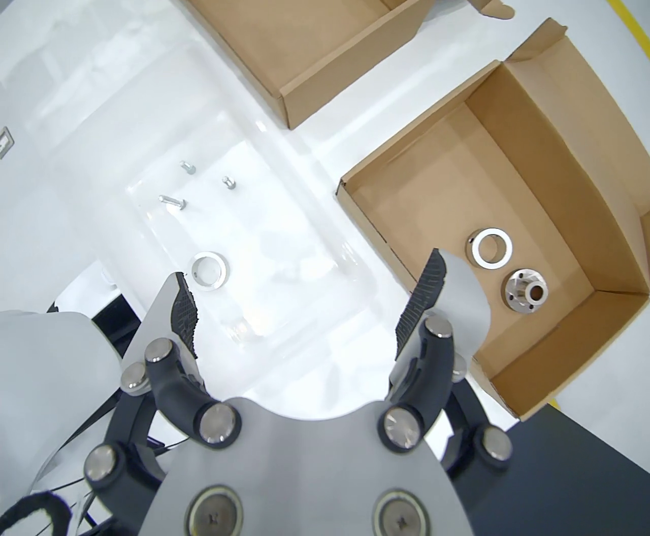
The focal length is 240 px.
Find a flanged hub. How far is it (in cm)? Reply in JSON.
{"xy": [525, 291], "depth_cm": 27.7}
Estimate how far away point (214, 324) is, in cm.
31.8
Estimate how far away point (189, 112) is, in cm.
29.1
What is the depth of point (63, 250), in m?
0.951
